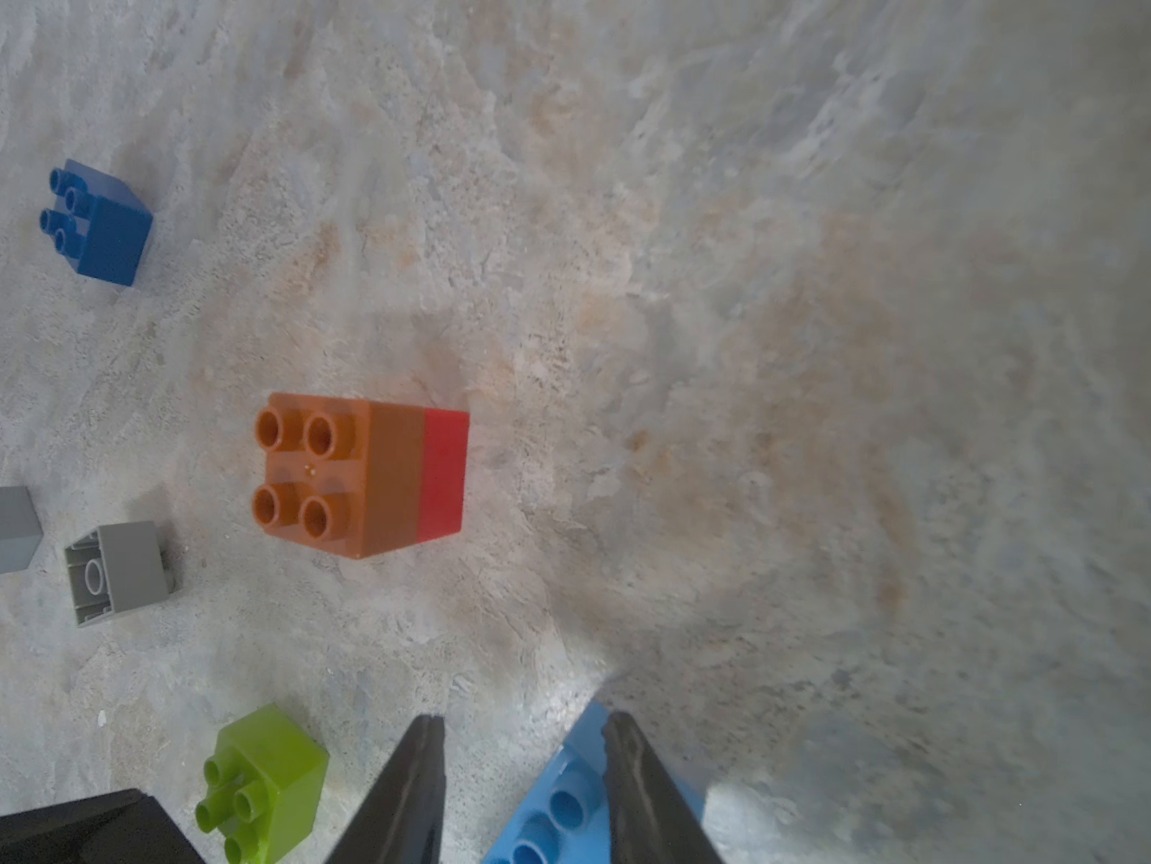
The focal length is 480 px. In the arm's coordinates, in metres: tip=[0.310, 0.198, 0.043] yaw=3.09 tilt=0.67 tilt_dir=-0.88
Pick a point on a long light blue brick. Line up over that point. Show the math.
Long light blue brick: pixel (560, 808)
Where the gripper would land: (580, 672)
Gap right in the image: about 0.005 m (as if seen from straight overhead; perspective puts the point's pixel left of the landing spot)
Gap up in the image: about -0.018 m
Image right, in the arm's axes = (cos(yaw), sin(yaw)) = (cos(3.09), sin(3.09)) = (-0.999, 0.052)
Image up, in the arm's axes = (-sin(yaw), cos(yaw)) = (-0.052, -0.999)
Move = gap right * image right + gap up * image up = 0.005 * (-0.999, 0.052) + (-0.018) * (-0.052, -0.999) = (-0.004, 0.018) m
Goal = tip + move = (0.310, 0.198) + (-0.004, 0.018) = (0.306, 0.216) m
Distance to move = sqrt((-0.004)^2 + 0.018^2) = 0.018 m
Lined up before moving (within 0.02 m)? 0.018 < 0.02, so yes
